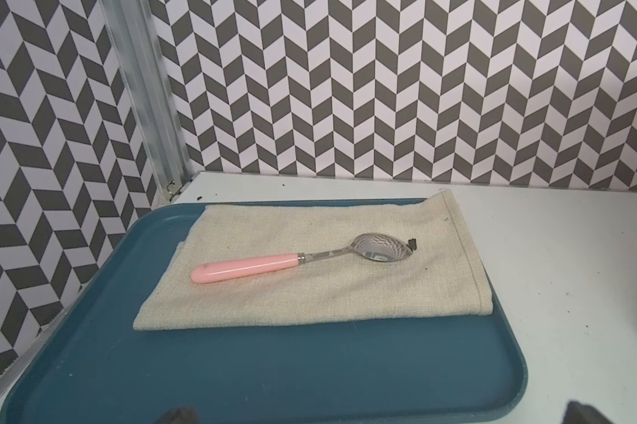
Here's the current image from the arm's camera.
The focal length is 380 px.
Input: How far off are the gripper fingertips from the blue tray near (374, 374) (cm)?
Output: Something like 16.6 cm.
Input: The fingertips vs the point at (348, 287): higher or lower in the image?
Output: In the image, the fingertips appear lower than the point at (348, 287).
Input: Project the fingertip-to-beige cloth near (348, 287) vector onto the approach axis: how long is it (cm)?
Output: Estimated 17.1 cm.
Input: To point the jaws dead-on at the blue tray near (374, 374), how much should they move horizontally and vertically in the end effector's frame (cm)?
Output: Move 0.8 cm to the right and 12.3 cm down.
